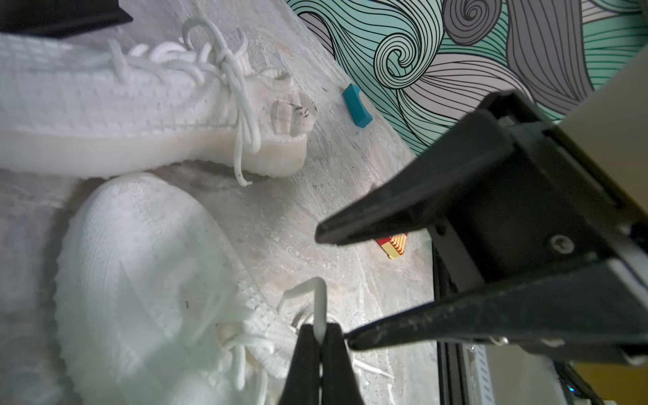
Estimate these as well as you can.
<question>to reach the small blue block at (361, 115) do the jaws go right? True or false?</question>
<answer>True.</answer>
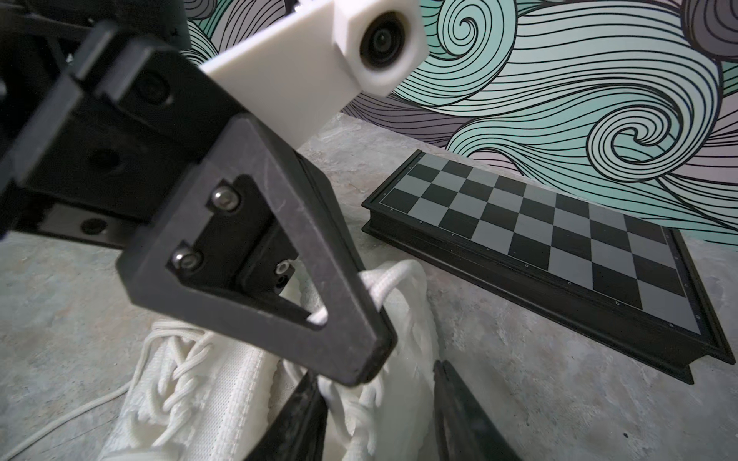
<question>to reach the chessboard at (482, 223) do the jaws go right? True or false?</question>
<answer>True.</answer>
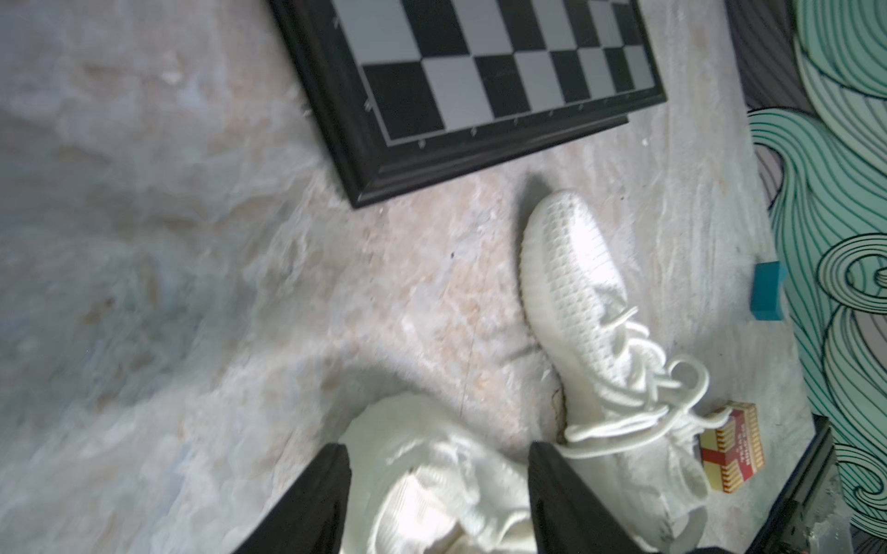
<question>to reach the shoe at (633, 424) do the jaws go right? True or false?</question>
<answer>True.</answer>
